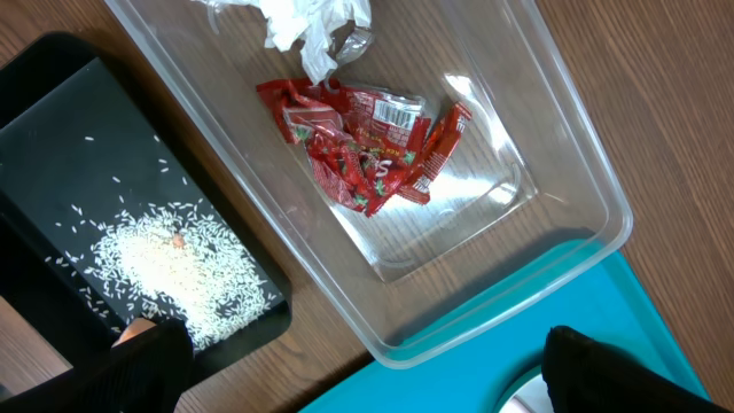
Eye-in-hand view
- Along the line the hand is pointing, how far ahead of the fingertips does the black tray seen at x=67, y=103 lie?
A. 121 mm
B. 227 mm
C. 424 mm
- B
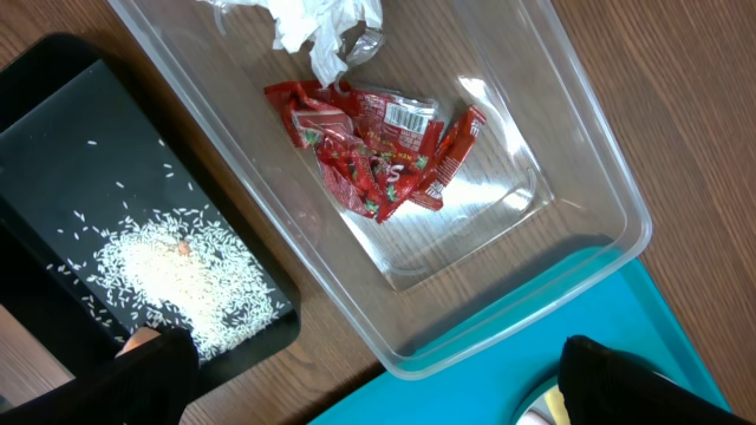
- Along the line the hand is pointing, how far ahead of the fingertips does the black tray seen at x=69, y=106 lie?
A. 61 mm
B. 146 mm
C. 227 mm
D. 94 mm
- C
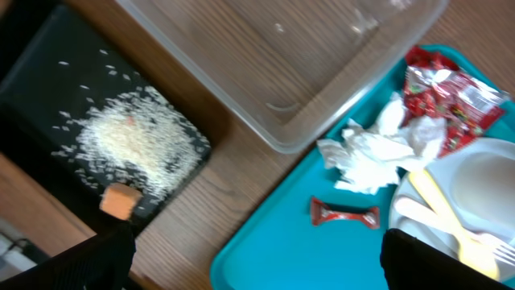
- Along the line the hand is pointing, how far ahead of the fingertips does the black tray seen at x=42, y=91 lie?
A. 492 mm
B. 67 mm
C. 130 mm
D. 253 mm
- D
